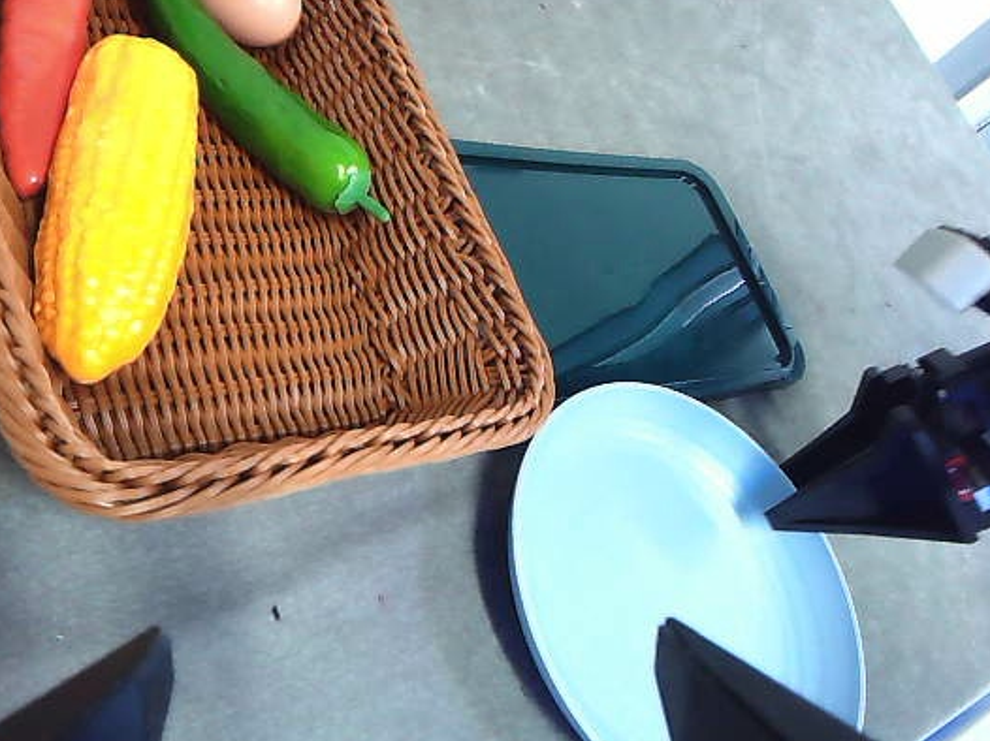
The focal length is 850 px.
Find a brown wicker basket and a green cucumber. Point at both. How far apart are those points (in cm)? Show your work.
Brown wicker basket: at (255, 469), depth ≈ 25.1 cm
Green cucumber: at (262, 106), depth ≈ 35.4 cm
Offset in the image plane ≈ 14.8 cm
Depth offset = 35.4 − 25.1 = 10.3 cm
Straight-line distance = √(offset in the image plane² + depth offset²) = √(14.8² + 10.3²) = 18.0 cm
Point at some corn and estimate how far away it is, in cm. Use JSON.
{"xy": [117, 200], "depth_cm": 27.5}
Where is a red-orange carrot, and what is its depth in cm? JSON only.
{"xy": [42, 66], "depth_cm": 30.3}
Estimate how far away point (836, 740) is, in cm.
8.6
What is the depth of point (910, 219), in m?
0.729
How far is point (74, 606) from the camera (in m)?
0.272
